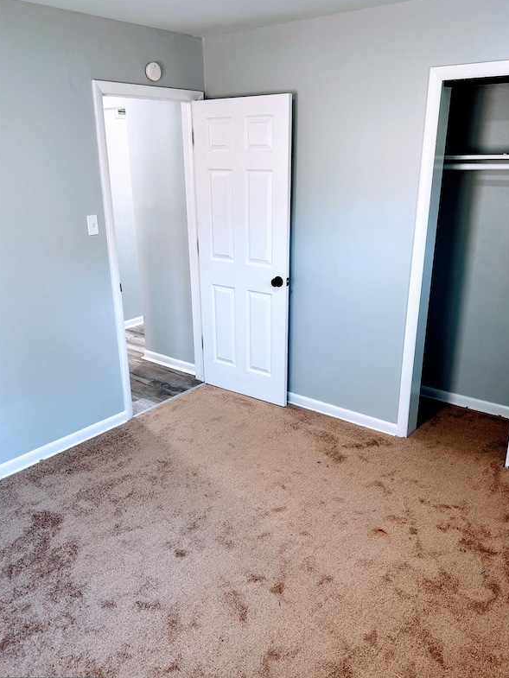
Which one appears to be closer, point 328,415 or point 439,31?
point 439,31

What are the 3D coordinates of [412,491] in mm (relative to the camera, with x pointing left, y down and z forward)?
(-868, 834, 2843)

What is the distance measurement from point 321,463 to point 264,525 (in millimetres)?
662

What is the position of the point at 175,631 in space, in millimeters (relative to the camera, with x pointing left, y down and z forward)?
(304, 1135, 2002)

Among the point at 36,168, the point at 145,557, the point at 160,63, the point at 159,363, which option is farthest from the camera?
the point at 159,363

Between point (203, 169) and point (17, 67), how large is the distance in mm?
1343

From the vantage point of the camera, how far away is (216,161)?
3.61 meters

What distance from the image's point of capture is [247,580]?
2.24 meters

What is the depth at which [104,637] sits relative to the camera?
1.98m

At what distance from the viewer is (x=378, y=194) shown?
3.10 m

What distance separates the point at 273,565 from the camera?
233 cm

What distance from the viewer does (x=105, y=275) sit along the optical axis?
10.8ft

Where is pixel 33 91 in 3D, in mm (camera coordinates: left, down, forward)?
(1156, -1291, 2756)

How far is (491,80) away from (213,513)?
275cm

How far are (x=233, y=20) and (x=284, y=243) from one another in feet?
4.33

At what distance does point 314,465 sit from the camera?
10.1 feet

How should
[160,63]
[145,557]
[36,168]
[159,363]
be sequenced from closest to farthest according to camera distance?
1. [145,557]
2. [36,168]
3. [160,63]
4. [159,363]

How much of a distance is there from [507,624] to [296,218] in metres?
2.52

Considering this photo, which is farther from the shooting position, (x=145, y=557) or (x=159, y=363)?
(x=159, y=363)

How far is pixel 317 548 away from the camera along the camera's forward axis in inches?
95.6

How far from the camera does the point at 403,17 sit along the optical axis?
9.10ft

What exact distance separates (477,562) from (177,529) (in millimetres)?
1406

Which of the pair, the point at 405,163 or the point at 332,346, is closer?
the point at 405,163
